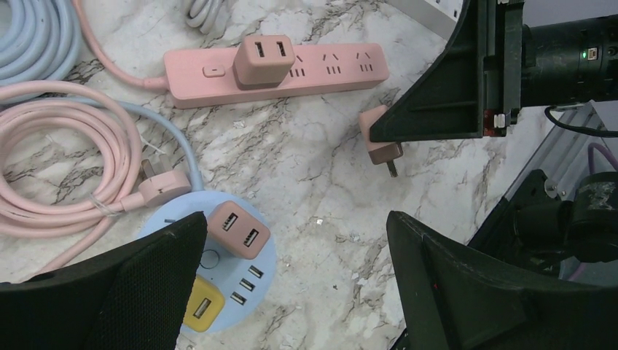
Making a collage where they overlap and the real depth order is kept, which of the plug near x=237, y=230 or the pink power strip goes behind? the pink power strip
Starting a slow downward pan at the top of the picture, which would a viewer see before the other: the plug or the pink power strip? the pink power strip
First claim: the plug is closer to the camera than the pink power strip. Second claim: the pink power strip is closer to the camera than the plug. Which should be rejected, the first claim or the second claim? the second claim
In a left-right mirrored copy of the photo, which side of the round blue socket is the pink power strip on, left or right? left
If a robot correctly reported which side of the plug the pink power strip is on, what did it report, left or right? right
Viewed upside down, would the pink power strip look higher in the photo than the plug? no
